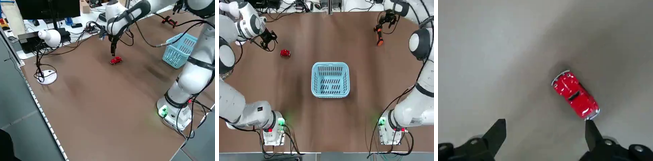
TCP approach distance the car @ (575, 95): 9.9 cm
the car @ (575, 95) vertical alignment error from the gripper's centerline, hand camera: up by 0.5 cm
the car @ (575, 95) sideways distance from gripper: right by 4.5 cm
